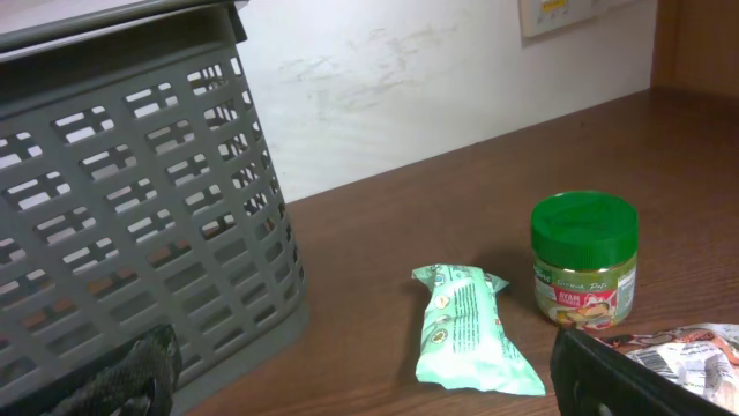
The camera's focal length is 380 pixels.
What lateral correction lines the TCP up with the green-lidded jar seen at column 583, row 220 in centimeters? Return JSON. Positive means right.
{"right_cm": 14.8}
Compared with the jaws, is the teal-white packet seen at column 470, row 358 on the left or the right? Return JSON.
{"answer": "right"}
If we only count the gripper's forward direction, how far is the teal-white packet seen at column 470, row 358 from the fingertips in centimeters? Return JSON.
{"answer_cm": 10.8}
